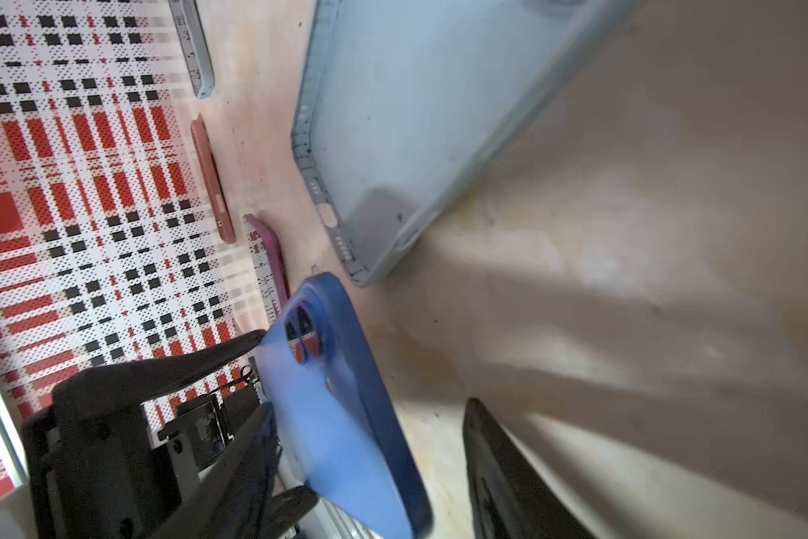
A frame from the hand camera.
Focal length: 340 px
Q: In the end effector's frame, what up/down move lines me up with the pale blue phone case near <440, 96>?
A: 79 mm up
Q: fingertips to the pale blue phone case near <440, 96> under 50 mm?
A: no
